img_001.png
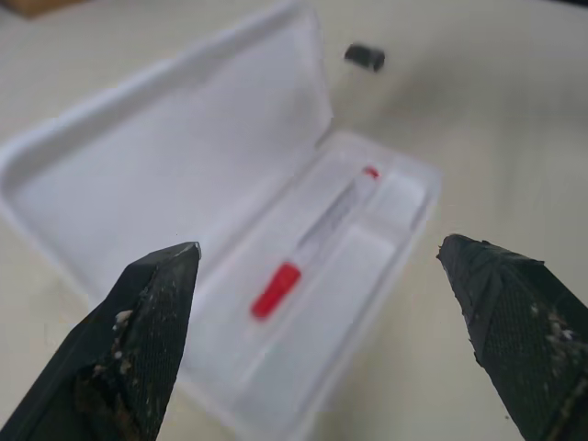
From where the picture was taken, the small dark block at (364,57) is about 14 inches away.
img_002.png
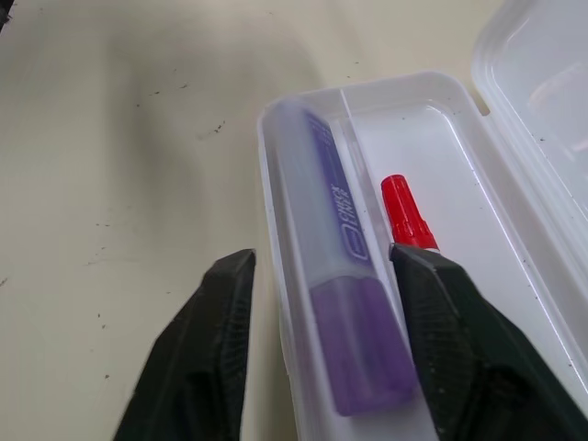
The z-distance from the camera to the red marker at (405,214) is 5 inches.
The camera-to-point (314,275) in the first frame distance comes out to 8 inches.
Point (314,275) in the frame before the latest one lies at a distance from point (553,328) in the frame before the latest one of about 6 inches.
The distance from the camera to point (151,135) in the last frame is 7 inches.
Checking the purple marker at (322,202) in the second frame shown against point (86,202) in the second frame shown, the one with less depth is the purple marker at (322,202) in the second frame shown.
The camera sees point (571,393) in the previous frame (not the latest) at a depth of 2 inches.
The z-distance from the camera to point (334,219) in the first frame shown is 9 inches.
